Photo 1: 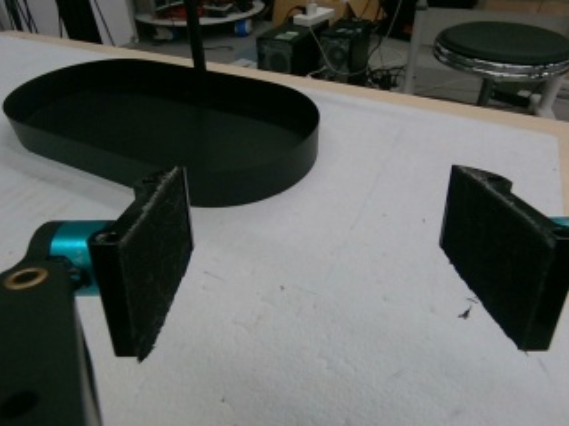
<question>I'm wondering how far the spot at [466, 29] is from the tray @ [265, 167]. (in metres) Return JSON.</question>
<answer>{"answer_m": 1.004}</answer>
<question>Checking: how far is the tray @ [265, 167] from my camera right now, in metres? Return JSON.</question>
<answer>{"answer_m": 0.254}</answer>
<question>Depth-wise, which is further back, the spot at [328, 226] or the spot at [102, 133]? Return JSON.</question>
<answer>{"answer": "spot at [102, 133]"}</answer>
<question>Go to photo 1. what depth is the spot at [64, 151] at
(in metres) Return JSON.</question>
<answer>{"answer_m": 0.298}</answer>
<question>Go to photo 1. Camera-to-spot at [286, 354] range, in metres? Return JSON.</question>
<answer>{"answer_m": 0.182}</answer>
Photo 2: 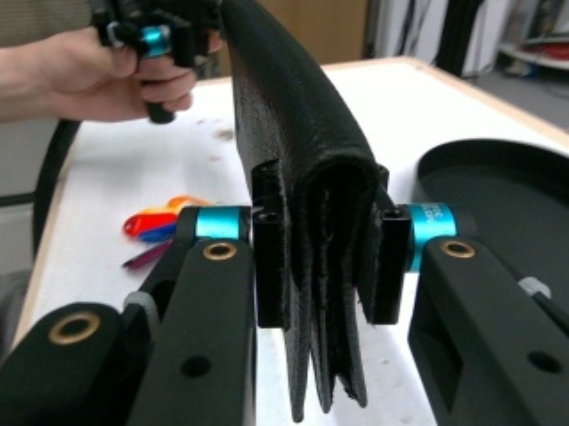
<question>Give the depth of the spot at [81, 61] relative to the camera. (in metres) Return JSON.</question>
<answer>{"answer_m": 0.293}</answer>
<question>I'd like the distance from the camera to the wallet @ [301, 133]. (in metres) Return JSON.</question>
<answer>{"answer_m": 0.091}</answer>
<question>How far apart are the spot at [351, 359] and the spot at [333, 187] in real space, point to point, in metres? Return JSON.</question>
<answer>{"answer_m": 0.044}</answer>
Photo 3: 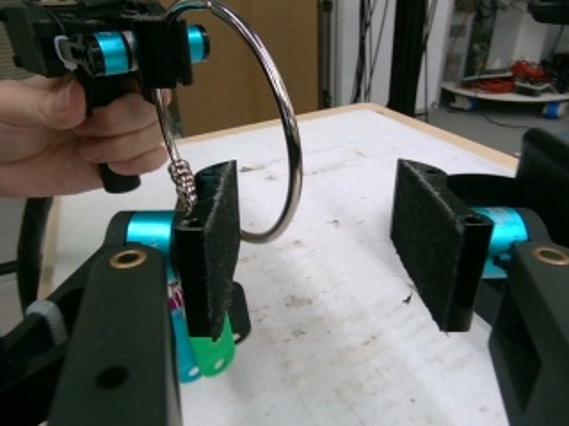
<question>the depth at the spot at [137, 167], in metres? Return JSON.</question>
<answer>{"answer_m": 0.244}</answer>
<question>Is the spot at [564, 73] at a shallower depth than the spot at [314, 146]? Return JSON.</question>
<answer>{"answer": false}</answer>
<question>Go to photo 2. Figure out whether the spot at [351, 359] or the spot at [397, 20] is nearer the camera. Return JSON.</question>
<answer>{"answer": "spot at [351, 359]"}</answer>
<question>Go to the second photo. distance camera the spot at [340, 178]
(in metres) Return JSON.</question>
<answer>{"answer_m": 0.087}</answer>
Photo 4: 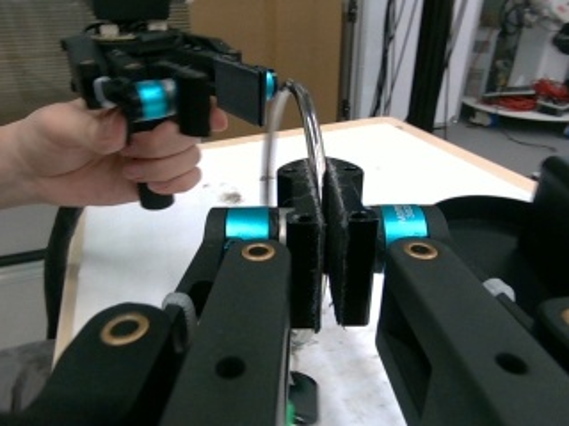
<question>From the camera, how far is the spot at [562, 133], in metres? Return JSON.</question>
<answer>{"answer_m": 2.505}</answer>
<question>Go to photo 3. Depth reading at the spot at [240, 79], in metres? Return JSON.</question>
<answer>{"answer_m": 1.867}</answer>
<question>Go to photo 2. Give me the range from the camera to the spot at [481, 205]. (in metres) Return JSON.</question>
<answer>{"answer_m": 0.329}</answer>
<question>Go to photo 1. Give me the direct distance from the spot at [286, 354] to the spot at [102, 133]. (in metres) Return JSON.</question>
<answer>{"answer_m": 0.276}</answer>
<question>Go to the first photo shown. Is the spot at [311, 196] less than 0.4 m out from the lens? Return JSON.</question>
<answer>{"answer": true}</answer>
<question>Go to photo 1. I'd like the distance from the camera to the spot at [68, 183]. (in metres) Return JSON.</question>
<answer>{"answer_m": 0.293}</answer>
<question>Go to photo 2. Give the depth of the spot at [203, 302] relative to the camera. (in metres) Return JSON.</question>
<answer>{"answer_m": 0.062}</answer>
